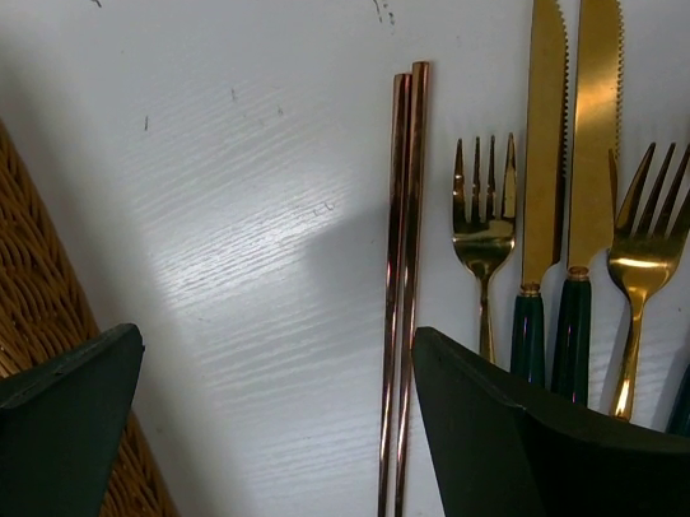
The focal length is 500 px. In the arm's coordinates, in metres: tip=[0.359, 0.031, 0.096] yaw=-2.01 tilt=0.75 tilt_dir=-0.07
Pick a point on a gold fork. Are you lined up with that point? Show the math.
Gold fork: pixel (646, 251)
Where the gripper would land if lowered straight down: (339, 283)
Gap right in the picture ≈ 0.117 m
Gap up in the picture ≈ 0.021 m
Picture right, in the arm's axes = (cos(yaw), sin(yaw)) = (cos(-2.01), sin(-2.01)) = (-0.425, -0.905)
Picture up, in the arm's axes = (-sin(yaw), cos(yaw)) = (0.905, -0.425)
Move = gap right × picture right + gap up × picture up = 0.117 × (-0.425, -0.905) + 0.021 × (0.905, -0.425) = (-0.031, -0.115) m
Goal = tip + move = (0.359, 0.031) + (-0.031, -0.115) = (0.328, -0.084) m
Length of the move = √((-0.031)² + (-0.115)²) = 0.119 m
Lined up (within 0.02 m)? 0.119 ≥ 0.02, so no
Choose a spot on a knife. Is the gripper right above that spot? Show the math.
Knife: pixel (597, 105)
Where the gripper would land if lowered straight down: (339, 283)
Gap right in the picture ≈ 0.096 m
Gap up in the picture ≈ 0.074 m
Picture right, in the arm's axes = (cos(yaw), sin(yaw)) = (cos(-2.01), sin(-2.01)) = (-0.425, -0.905)
Picture up, in the arm's axes = (-sin(yaw), cos(yaw)) = (0.905, -0.425)
Move = gap right × picture right + gap up × picture up = 0.096 × (-0.425, -0.905) + 0.074 × (0.905, -0.425) = (0.026, -0.118) m
Goal = tip + move = (0.359, 0.031) + (0.026, -0.118) = (0.385, -0.087) m
Length of the move = √(0.026² + (-0.118)²) = 0.121 m
Lined up (within 0.02 m)? 0.121 ≥ 0.02, so no
